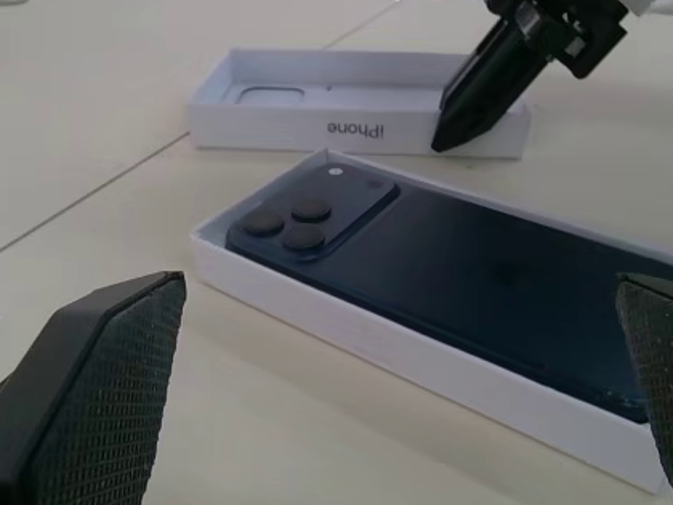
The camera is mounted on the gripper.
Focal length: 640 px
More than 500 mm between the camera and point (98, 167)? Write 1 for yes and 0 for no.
0
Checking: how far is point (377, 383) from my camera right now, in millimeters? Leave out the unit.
207
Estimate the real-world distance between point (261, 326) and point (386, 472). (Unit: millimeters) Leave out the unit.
76
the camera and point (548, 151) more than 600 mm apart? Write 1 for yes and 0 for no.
0
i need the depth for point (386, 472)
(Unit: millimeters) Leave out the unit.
179
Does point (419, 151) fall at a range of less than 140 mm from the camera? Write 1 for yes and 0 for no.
0
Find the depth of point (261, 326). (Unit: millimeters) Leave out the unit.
232
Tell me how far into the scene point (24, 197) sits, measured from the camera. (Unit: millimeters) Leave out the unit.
312
